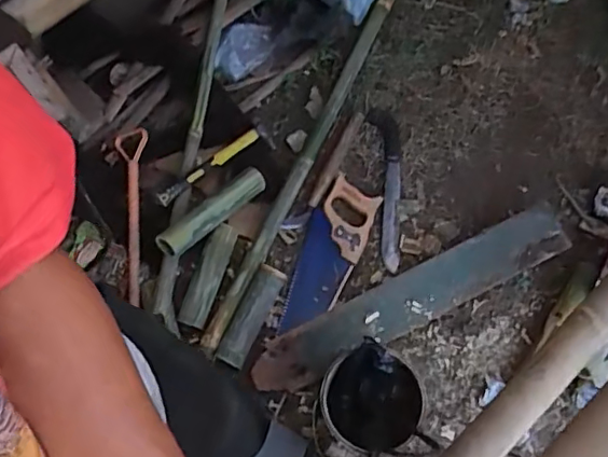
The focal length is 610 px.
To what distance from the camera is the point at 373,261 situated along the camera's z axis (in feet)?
4.429

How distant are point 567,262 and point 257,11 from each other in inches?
37.71

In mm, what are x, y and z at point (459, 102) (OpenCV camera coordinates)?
(372, -300, 1459)

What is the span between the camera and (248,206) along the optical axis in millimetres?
1403

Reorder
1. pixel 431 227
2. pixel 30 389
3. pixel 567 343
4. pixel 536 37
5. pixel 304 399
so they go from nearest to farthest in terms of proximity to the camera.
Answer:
pixel 30 389 < pixel 567 343 < pixel 304 399 < pixel 431 227 < pixel 536 37

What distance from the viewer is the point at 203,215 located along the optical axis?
1269 mm

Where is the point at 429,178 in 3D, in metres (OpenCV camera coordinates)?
(0.297, -0.118, 1.441)

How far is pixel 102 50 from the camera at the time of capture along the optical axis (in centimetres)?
159.5

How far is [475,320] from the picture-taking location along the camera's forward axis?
4.218 feet

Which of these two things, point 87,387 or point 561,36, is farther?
point 561,36

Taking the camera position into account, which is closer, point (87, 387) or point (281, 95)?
point (87, 387)

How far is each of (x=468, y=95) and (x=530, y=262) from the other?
43.9 centimetres

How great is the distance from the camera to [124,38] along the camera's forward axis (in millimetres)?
1561

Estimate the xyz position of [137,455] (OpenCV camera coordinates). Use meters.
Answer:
(-0.089, 0.121, 0.325)

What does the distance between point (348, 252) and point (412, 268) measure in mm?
157

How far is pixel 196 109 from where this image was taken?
1.465m

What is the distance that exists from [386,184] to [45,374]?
1.137 meters

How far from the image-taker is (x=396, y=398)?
3.654 feet

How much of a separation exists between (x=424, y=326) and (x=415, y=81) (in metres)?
0.592

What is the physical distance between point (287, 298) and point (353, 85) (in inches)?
21.11

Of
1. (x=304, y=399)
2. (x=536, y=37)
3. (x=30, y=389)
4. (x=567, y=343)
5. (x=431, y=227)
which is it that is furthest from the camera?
(x=536, y=37)

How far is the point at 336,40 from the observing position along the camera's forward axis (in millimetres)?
1517

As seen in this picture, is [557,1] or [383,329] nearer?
[383,329]
